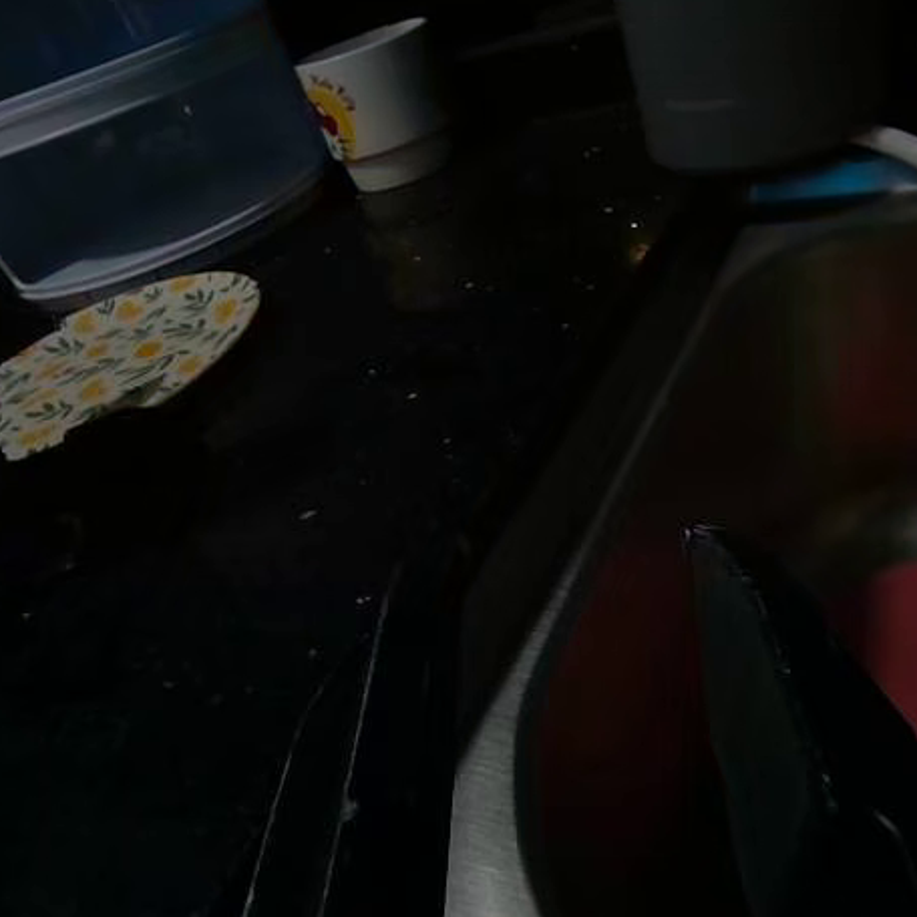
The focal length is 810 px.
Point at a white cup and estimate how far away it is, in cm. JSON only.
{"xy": [371, 85], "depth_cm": 47.9}
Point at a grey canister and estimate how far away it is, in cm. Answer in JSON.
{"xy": [755, 65], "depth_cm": 33.9}
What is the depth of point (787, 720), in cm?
7.2
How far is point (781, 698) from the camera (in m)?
0.074
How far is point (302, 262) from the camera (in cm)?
45.6
